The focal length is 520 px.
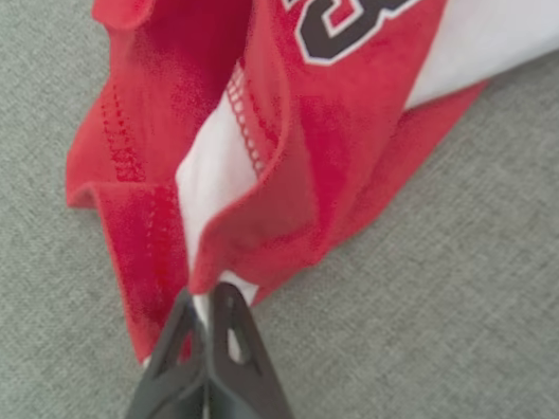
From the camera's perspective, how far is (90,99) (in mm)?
137

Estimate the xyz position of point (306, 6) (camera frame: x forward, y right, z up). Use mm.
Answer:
(102, 5, 39)

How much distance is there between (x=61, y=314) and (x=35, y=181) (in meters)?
0.04

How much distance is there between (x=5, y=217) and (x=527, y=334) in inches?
4.74

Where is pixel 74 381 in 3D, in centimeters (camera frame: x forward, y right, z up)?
(10.5, -4.4, -3.7)

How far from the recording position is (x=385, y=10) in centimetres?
9.8

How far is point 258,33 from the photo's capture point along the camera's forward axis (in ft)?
0.31

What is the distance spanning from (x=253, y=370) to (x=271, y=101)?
0.05 meters

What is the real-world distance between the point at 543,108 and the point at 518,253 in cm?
3.4

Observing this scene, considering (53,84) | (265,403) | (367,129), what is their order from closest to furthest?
(265,403) → (367,129) → (53,84)

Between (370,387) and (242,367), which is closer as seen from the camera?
(242,367)

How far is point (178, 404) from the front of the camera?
0.233ft

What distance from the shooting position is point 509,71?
127 mm

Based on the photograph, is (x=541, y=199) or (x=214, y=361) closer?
(x=214, y=361)

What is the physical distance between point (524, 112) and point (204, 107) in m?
0.07

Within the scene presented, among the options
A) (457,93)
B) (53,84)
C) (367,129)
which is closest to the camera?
(367,129)

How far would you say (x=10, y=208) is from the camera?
0.12 metres

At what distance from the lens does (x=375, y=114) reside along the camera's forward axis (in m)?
0.10

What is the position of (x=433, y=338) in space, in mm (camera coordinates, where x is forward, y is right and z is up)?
(105, 30, -25)

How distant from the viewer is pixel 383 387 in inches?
4.00

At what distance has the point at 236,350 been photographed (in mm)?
84

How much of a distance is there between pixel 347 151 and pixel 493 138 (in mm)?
41

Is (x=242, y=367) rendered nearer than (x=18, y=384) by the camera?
Yes
